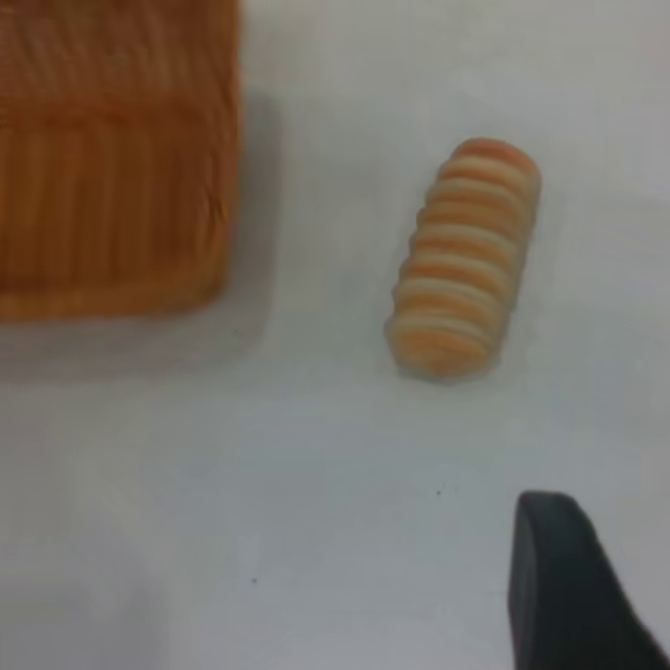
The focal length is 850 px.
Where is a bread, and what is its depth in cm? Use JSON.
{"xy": [458, 279], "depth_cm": 44.6}
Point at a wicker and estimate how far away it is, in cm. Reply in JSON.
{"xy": [57, 133], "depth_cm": 55.5}
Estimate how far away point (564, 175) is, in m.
0.515
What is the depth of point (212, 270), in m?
0.477
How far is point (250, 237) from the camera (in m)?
0.525
